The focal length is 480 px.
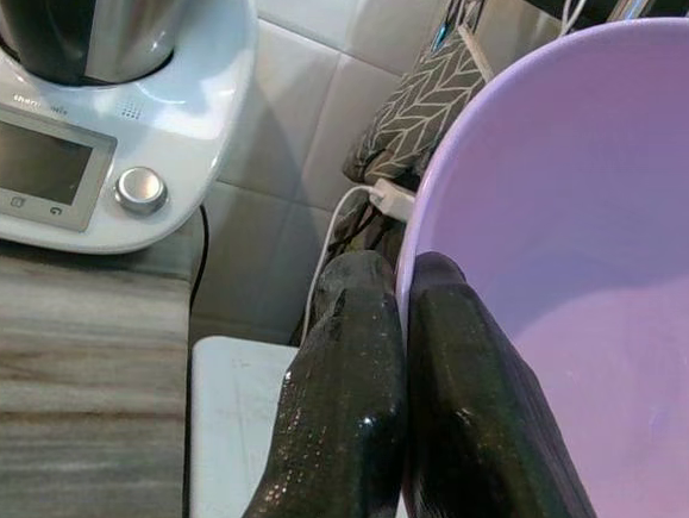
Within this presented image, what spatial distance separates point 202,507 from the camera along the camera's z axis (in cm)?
23.0

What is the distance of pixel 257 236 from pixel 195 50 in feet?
1.218

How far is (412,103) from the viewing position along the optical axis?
56.6 cm

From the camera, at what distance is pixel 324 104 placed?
2.407ft

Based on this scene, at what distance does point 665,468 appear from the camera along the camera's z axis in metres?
0.132

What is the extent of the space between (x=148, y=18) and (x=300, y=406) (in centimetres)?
45.4

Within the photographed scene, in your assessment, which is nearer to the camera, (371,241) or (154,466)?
(154,466)

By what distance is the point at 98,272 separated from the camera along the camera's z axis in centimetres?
38.3

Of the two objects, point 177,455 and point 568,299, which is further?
point 177,455

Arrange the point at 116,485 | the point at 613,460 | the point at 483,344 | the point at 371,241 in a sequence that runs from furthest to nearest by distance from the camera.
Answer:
the point at 371,241
the point at 116,485
the point at 613,460
the point at 483,344

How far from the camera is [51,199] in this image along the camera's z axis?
358 millimetres

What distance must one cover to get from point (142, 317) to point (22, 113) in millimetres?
188

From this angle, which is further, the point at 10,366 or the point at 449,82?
the point at 449,82

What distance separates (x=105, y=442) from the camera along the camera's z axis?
240mm

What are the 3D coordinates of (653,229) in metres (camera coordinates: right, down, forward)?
(0.086, -0.008, 0.133)

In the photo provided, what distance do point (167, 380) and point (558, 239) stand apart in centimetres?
25.1

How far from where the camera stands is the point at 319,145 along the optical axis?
29.78 inches

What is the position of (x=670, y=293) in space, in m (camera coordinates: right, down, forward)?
(0.093, 0.010, 0.137)

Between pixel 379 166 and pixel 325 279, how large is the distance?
50.1cm

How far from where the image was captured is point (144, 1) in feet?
1.321

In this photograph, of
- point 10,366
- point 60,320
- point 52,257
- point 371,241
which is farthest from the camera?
point 371,241

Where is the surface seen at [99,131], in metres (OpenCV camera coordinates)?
(-0.200, -0.104, 0.388)

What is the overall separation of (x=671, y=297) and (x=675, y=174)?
35mm
